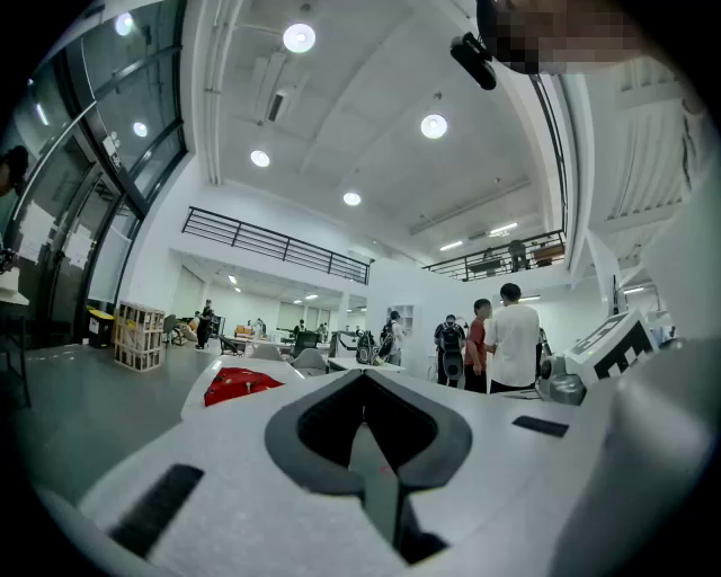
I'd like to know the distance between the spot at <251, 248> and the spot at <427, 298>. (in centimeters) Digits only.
489.9
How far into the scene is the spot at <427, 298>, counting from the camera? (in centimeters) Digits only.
394.5
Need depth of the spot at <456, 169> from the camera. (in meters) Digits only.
4.021
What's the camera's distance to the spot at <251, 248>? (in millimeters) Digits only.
4282
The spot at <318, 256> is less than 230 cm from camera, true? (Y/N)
N.
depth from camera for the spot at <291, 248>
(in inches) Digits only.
194.8
